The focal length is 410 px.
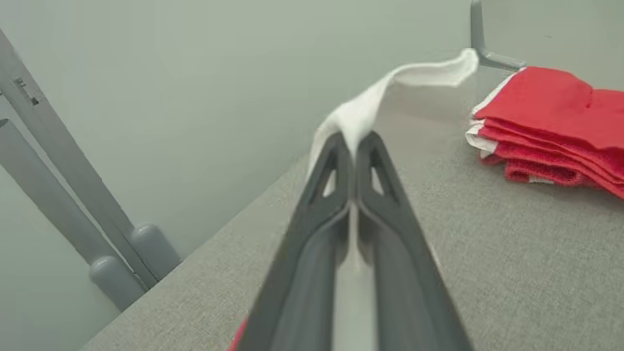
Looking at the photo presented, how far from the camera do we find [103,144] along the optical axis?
566mm

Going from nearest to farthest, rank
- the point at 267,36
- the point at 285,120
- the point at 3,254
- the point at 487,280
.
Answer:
the point at 487,280 < the point at 3,254 < the point at 267,36 < the point at 285,120

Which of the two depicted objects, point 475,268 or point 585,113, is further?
point 585,113

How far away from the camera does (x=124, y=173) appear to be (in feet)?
1.974

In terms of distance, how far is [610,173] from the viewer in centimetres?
29.0

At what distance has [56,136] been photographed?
0.521 m

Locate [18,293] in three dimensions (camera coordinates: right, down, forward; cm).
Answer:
(-37.6, 15.0, 55.4)

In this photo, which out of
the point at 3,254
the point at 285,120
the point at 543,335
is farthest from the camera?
the point at 285,120

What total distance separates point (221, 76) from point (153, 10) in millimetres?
146

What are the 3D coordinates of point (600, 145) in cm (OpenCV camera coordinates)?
(22.0, -2.2, 29.1)

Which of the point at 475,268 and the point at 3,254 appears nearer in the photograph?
the point at 475,268

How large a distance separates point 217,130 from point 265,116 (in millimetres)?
101

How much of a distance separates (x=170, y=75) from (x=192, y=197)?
0.683ft

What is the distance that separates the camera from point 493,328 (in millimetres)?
262

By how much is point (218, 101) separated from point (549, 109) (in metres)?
0.491

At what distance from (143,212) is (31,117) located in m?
0.210

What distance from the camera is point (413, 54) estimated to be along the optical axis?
0.997 m

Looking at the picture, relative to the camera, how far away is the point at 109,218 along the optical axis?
0.610 m

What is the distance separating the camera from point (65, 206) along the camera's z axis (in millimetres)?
559

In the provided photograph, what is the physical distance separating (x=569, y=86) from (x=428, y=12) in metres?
0.707

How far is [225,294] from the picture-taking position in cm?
34.2

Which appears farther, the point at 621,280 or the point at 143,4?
the point at 143,4

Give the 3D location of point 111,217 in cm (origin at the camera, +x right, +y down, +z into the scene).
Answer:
(-28.8, 5.9, 61.1)
